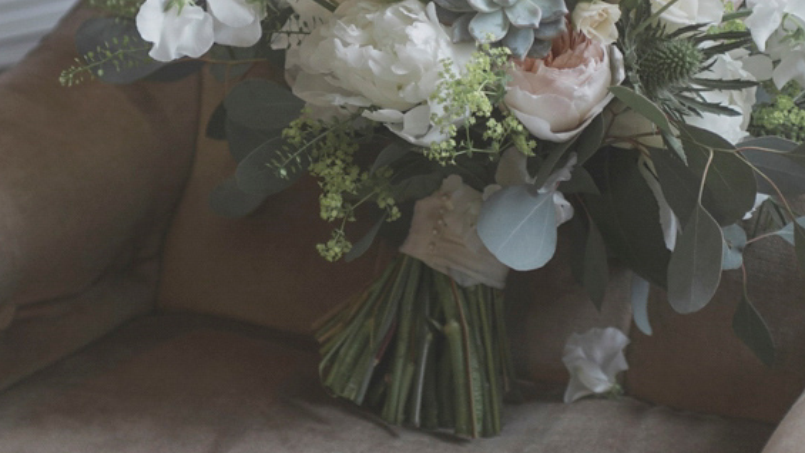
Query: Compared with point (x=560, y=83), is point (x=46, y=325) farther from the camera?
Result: Yes
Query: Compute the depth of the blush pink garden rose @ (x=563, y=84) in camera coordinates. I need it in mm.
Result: Measured from the camera, the blush pink garden rose @ (x=563, y=84) is 1038 mm away.
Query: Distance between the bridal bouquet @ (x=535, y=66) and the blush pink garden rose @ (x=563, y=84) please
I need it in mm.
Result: Straight-line distance, the bridal bouquet @ (x=535, y=66) to the blush pink garden rose @ (x=563, y=84): 20 mm.
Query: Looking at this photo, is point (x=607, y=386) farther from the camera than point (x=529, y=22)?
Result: Yes
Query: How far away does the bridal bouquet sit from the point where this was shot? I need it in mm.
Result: The camera is separated from the bridal bouquet by 1051 mm.
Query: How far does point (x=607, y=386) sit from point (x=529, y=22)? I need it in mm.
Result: Point (x=607, y=386) lies at a distance from point (x=529, y=22) of about 263 mm.
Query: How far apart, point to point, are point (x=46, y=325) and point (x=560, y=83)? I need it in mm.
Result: The Euclidean distance from point (x=46, y=325) to point (x=560, y=83) measures 381 mm.
